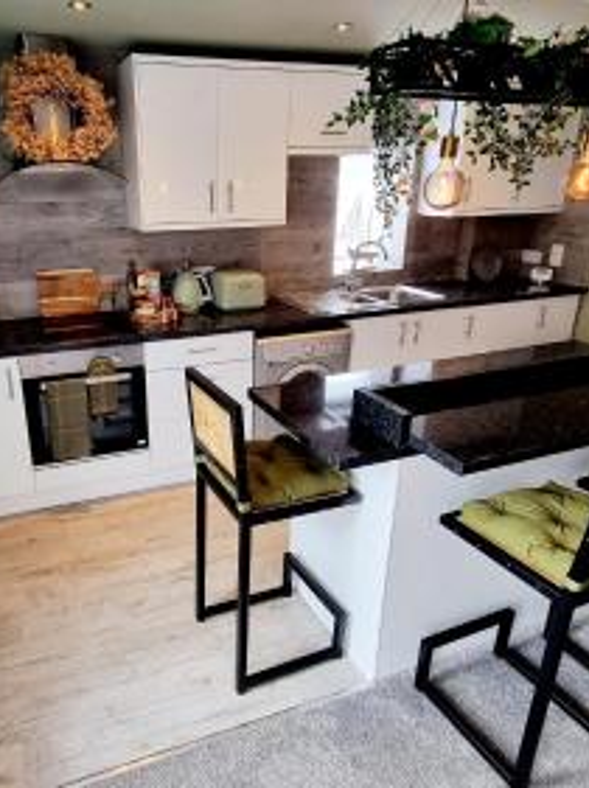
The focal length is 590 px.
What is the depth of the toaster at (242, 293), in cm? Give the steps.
Endpoints: (211, 290), (267, 290)
Physical size ≈ 33.6 cm
Size in pixels = 267 - 211 = 56 px
Depth = focal length · physical size / size in pixels = 590 · 33.6 / 56 = 354.0 cm
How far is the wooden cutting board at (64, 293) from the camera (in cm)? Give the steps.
Endpoints: (36, 291), (102, 291)
Physical size ≈ 37.7 cm
Size in pixels = 102 - 36 = 66 px
Depth = focal length · physical size / size in pixels = 590 · 37.7 / 66 = 337.0 cm
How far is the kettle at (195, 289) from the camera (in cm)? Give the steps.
Endpoints: (192, 266), (192, 313)
Physical size ≈ 27.9 cm
Size in pixels = 313 - 266 = 47 px
Depth = focal length · physical size / size in pixels = 590 · 27.9 / 47 = 350.2 cm
